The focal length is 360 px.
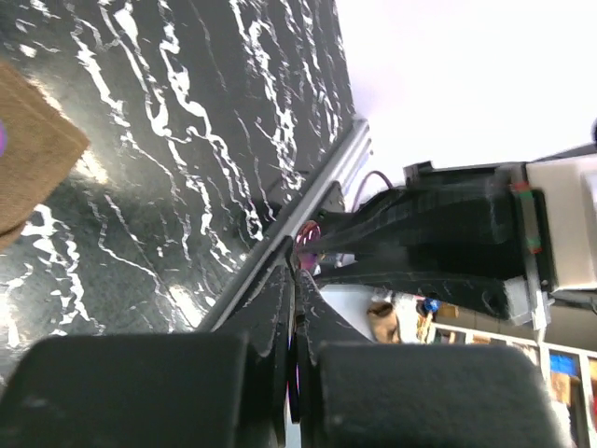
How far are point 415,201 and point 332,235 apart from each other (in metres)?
0.053

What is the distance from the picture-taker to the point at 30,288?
8.91 inches

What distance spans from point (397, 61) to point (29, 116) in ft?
2.004

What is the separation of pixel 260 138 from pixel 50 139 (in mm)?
257

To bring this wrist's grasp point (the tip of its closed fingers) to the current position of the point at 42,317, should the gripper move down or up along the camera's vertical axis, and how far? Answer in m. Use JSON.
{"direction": "down", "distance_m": 0.039}

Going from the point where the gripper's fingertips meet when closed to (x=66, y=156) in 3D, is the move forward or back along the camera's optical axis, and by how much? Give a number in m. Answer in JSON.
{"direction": "forward", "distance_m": 0.064}

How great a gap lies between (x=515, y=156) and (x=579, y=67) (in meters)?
0.177

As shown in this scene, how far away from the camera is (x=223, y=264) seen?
1.282 ft

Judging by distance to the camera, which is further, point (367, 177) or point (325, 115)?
point (367, 177)

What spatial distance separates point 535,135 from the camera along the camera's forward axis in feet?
2.127

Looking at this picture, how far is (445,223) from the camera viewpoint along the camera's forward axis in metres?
0.175

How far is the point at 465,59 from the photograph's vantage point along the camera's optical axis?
0.608 meters

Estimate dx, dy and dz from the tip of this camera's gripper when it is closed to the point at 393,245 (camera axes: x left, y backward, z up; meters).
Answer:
(-0.053, -0.050, 0.009)

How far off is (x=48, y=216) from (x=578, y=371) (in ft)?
9.765

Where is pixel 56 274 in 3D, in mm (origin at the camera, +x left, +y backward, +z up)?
(162, -240, -32)

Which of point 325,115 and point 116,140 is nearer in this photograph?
point 116,140

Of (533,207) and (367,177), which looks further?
(367,177)

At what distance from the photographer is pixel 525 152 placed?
680 millimetres

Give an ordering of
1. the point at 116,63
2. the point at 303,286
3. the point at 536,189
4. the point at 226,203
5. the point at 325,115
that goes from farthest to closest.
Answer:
the point at 325,115 > the point at 226,203 > the point at 116,63 > the point at 536,189 > the point at 303,286

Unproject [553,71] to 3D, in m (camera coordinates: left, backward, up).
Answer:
(-0.403, -0.570, 0.248)

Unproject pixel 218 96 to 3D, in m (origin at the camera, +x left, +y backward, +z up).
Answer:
(0.082, -0.365, 0.132)

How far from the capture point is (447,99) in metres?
0.665

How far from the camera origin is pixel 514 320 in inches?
6.39

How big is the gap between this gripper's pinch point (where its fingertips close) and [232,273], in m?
0.269

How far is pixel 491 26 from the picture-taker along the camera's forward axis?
1.847ft

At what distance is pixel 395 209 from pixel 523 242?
6.1 centimetres

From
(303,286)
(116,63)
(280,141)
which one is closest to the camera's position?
(303,286)
